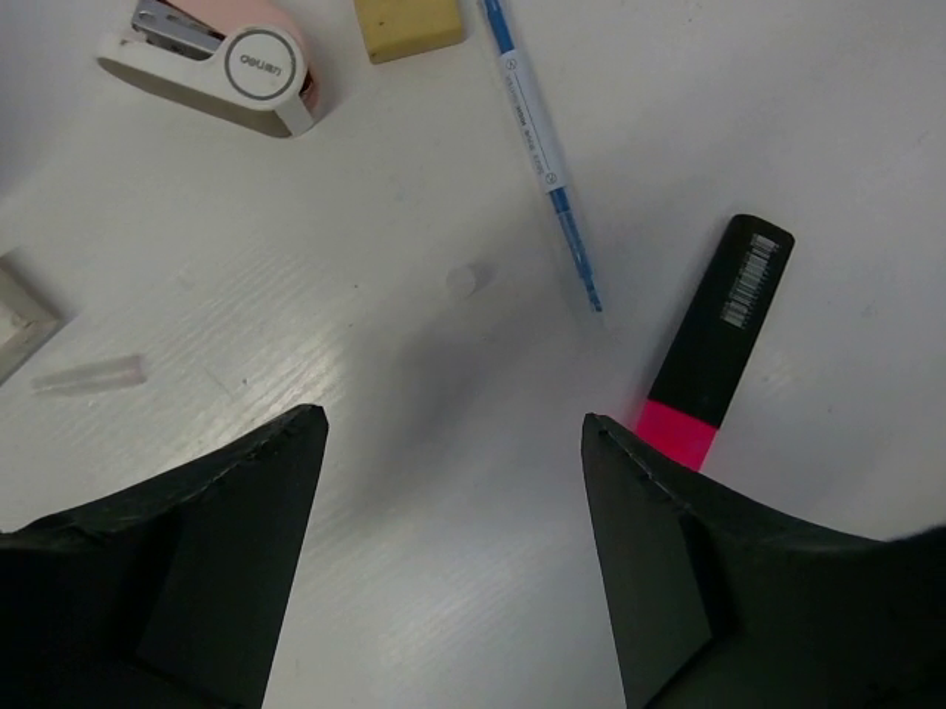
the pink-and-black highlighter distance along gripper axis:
4 centimeters
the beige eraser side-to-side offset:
left by 2 centimeters
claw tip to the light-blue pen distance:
12 centimeters
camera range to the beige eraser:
19 centimeters
